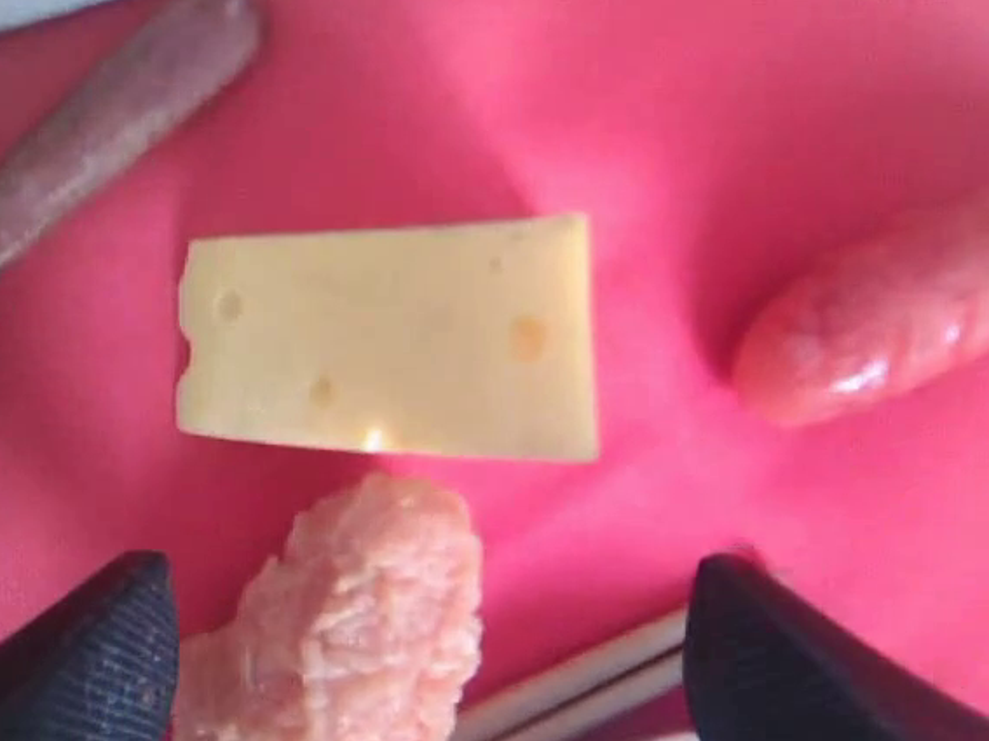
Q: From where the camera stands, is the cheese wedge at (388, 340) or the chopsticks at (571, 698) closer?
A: cheese wedge
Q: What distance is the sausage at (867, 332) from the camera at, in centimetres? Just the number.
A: 14.2
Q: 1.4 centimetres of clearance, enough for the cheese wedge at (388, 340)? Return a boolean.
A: false
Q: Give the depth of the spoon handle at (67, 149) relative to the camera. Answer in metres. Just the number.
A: 0.132
